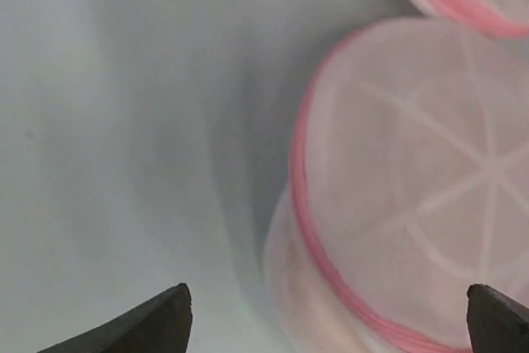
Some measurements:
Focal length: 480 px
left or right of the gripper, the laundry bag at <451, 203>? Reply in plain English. For alignment with the laundry bag at <451, 203>, the direction of travel is right.
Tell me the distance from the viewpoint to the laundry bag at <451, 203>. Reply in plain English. The distance from the camera to the laundry bag at <451, 203> comes out to 19.5 centimeters.
